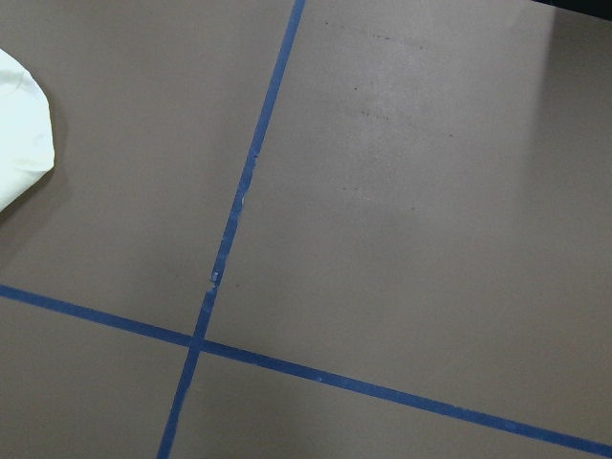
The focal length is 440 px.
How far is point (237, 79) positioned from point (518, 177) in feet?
0.916

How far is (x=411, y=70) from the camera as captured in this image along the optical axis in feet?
1.392

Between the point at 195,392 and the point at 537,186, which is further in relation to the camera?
the point at 537,186

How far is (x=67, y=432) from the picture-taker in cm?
37.2

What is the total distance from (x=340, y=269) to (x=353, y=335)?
0.192 ft

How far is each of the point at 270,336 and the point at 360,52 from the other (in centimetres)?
28.0

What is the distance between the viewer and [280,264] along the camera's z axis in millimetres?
396

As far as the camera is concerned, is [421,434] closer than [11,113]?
Yes

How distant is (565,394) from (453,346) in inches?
4.12

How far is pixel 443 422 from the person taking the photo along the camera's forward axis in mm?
379

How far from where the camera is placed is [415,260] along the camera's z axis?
398 millimetres

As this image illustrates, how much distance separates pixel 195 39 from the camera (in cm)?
42.6

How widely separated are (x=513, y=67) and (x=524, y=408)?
0.315 meters

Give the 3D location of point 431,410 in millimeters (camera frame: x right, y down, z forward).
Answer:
(107, 157, 380)

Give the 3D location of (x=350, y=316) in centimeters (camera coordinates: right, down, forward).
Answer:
(3.8, 7.8, 39.0)

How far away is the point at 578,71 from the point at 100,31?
0.463 meters

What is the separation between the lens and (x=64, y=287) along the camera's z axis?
1.279ft

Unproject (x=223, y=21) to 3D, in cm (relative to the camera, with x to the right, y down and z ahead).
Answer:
(-8.1, -20.1, 42.9)

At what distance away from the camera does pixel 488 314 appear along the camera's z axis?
392 mm

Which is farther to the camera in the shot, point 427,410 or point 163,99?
point 163,99

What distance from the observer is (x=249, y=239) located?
398 mm
